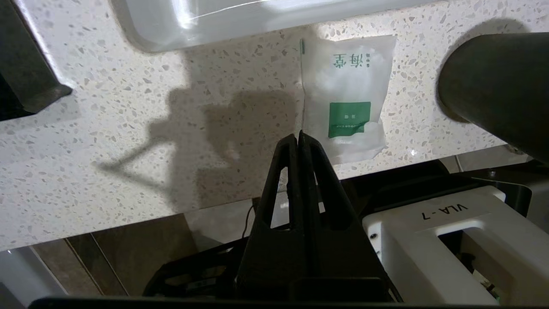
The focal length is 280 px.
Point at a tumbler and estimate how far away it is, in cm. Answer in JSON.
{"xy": [493, 86], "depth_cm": 16.4}
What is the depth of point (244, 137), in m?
0.217
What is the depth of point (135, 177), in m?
0.220
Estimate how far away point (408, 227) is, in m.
0.353
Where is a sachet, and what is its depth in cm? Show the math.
Location: (347, 92)
Edge pixels: (347, 39), (349, 162)
Span in pixels = √((349 - 347)² + (162 - 39)²) = 123 px
True span ≈ 9.2 cm
Distance = focal length × true span / span in pixels = 280 × 9.2 / 123 = 20.9 cm
